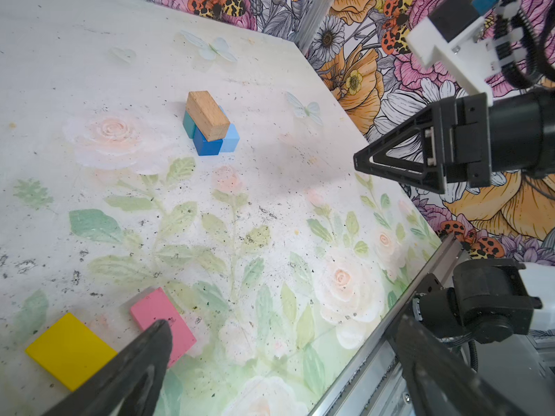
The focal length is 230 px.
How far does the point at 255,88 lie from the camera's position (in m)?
0.505

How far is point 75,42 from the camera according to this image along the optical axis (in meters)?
0.345

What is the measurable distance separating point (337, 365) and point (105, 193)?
329mm

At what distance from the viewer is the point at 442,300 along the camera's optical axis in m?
0.344

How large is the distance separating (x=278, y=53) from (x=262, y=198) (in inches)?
19.06

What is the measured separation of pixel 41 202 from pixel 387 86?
740 mm

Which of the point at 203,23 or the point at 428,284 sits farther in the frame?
the point at 203,23

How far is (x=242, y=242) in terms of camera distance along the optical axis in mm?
313

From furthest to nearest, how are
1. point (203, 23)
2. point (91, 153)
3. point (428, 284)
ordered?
1. point (203, 23)
2. point (428, 284)
3. point (91, 153)

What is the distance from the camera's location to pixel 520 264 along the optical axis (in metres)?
0.289

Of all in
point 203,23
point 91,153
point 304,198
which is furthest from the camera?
point 203,23

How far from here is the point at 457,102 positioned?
169mm

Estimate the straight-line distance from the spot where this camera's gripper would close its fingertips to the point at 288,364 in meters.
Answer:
0.206

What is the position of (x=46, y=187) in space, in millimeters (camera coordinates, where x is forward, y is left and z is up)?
(243, 231, 19)

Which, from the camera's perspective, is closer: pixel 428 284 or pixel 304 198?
pixel 304 198

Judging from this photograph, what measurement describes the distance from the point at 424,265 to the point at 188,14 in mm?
728

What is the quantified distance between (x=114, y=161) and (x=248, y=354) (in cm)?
25.8

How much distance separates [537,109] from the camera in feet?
0.533

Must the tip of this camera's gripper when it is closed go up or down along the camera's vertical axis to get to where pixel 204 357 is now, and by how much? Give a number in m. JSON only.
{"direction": "down", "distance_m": 0.087}

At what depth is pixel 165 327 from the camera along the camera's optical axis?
0.310ft

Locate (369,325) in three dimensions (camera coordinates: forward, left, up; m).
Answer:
(0.342, -0.135, -0.160)

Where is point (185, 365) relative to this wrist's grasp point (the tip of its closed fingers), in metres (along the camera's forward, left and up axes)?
(0.130, 0.088, -0.089)

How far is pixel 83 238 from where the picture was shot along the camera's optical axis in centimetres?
23.7

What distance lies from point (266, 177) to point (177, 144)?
14.0 cm

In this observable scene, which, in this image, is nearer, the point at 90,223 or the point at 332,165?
the point at 90,223

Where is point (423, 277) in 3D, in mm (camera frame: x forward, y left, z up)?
(447, -284, -126)

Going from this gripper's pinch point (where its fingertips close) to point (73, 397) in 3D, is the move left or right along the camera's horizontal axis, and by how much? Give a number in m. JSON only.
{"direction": "left", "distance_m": 0.055}
